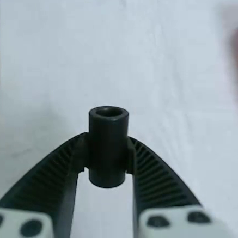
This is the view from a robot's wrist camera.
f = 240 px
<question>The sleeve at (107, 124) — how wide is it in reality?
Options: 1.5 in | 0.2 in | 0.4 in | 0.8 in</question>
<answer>0.8 in</answer>
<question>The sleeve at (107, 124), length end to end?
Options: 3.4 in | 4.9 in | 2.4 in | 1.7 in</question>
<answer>1.7 in</answer>
